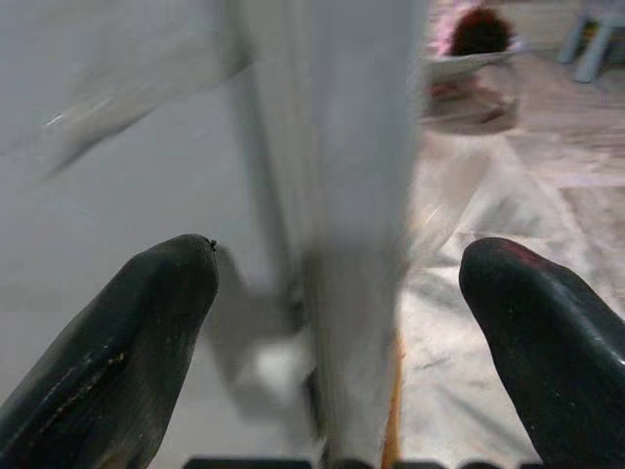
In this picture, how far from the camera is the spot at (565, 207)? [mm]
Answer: 1130mm
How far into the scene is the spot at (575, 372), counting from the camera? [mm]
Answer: 64mm
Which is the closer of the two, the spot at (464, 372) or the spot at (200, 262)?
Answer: the spot at (200, 262)
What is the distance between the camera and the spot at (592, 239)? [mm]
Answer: 1040mm
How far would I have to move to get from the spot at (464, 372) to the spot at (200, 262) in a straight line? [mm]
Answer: 863mm
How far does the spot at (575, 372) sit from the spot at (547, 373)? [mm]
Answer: 6mm
